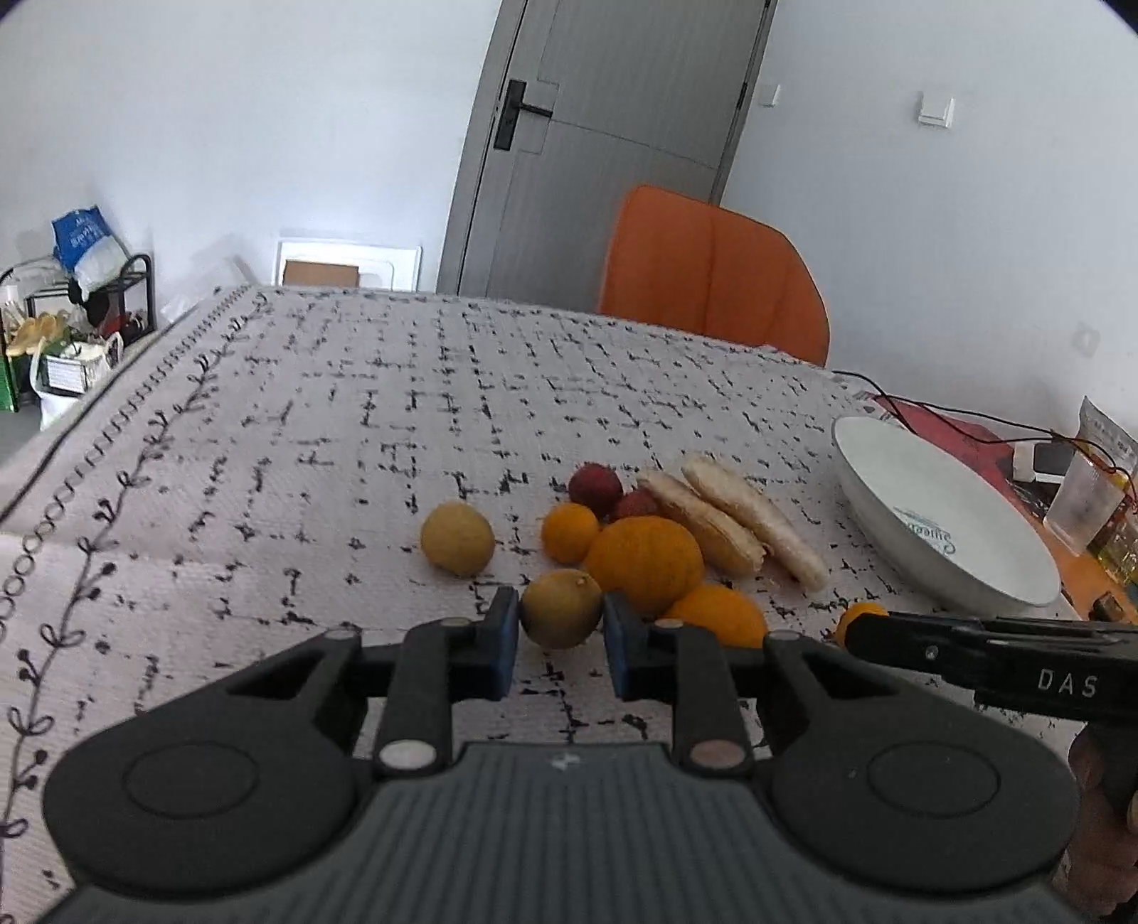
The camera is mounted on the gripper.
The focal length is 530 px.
Comparing how far the separate yellow fruit @ <457, 539> and the small yellow-brown round fruit @ <562, 605> are from the camera, the nearer is the small yellow-brown round fruit.
Between the orange chair @ <712, 278> and the patterned tablecloth @ <321, 427>, the one lying at greater depth is the orange chair.
The breadth of the separate yellow fruit @ <457, 539> is about twenty-eight millimetres.
